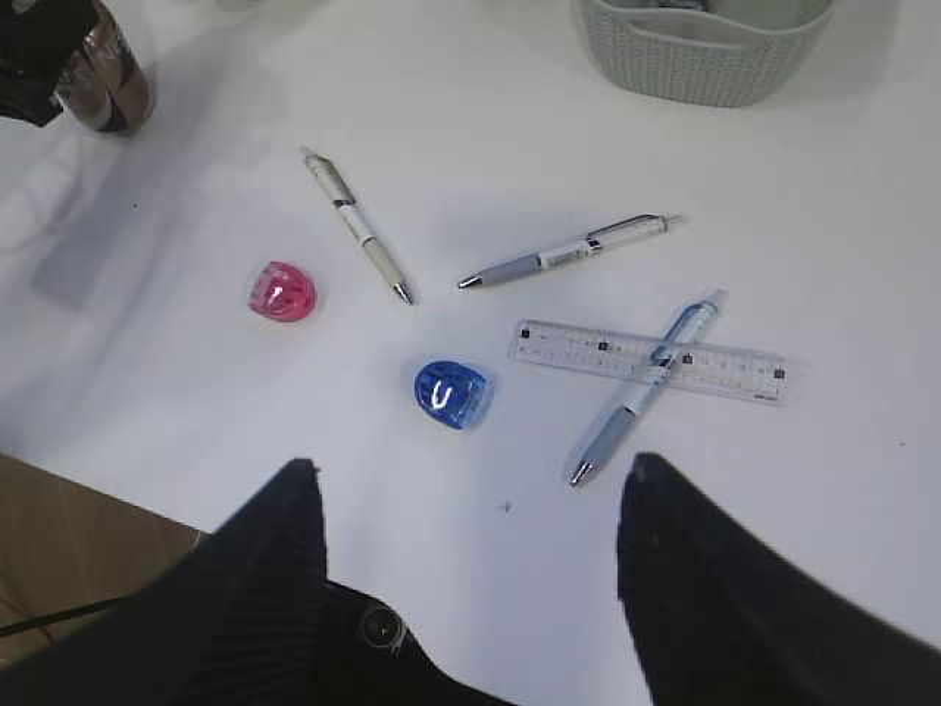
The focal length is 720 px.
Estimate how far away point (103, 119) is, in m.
0.536
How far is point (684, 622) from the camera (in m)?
0.090
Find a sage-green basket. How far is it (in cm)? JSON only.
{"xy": [730, 55], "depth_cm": 41.8}
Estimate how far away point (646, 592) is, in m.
0.105
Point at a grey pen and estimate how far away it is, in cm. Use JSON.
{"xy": [691, 324], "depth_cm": 43.4}
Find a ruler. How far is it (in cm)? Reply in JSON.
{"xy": [740, 374], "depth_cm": 42.4}
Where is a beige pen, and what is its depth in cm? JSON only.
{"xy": [321, 168], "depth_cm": 51.1}
